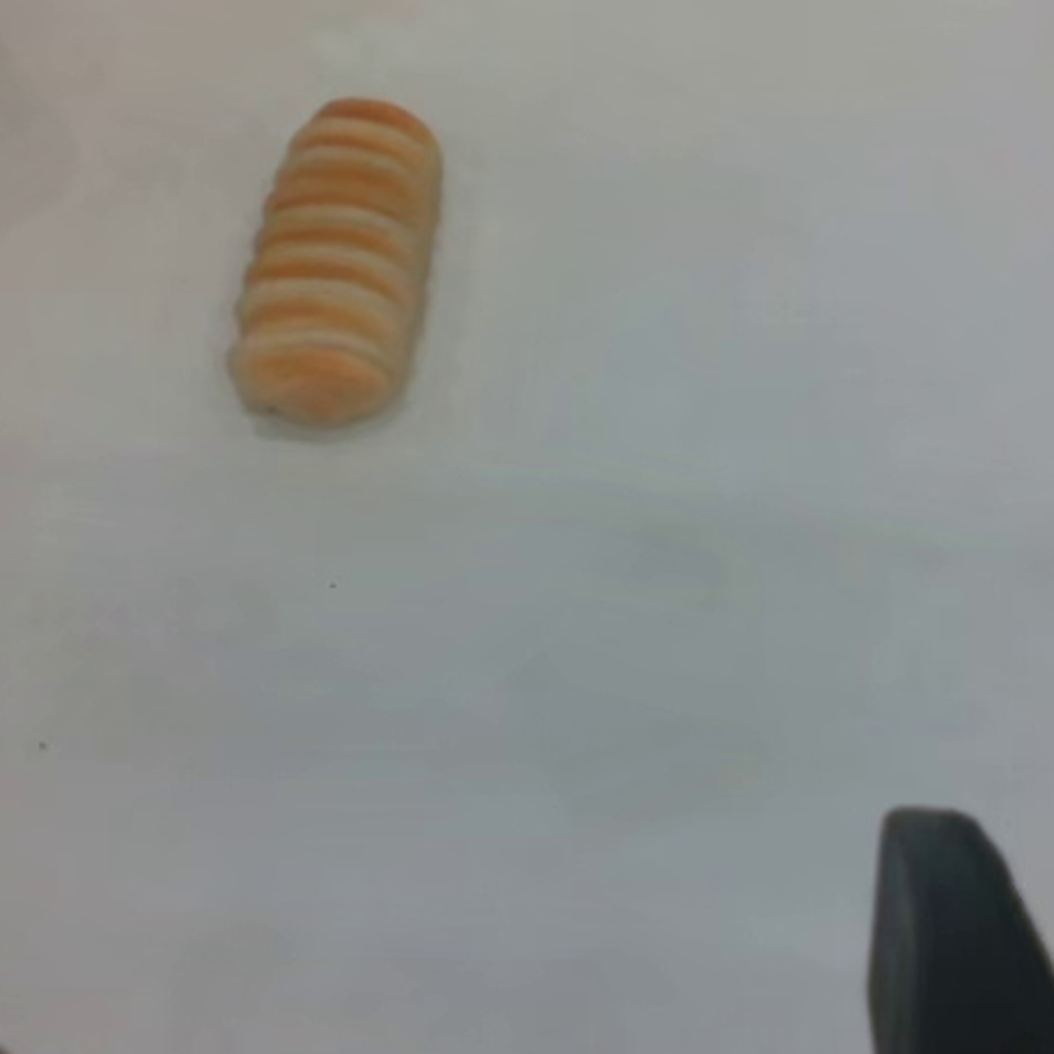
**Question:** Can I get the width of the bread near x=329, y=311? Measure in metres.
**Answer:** 0.063 m.

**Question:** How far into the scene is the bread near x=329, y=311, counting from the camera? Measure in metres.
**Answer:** 0.493 m.

